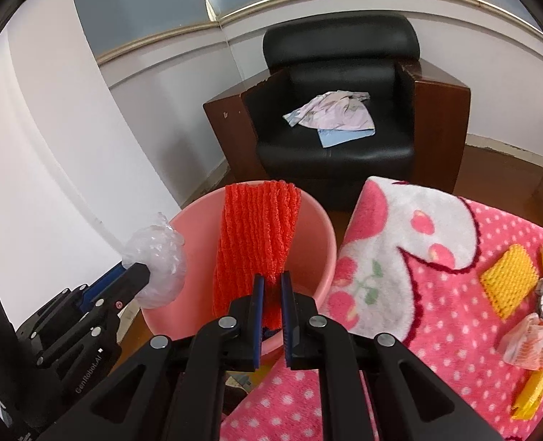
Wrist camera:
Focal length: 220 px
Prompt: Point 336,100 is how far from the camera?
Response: 75 centimetres

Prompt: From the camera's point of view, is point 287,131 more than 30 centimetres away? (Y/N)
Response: Y

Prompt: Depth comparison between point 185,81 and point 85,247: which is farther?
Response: point 185,81

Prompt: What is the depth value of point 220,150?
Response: 136 centimetres

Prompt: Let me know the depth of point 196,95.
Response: 108 centimetres

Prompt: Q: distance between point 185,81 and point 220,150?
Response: 51 centimetres

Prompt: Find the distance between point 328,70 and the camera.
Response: 87 centimetres

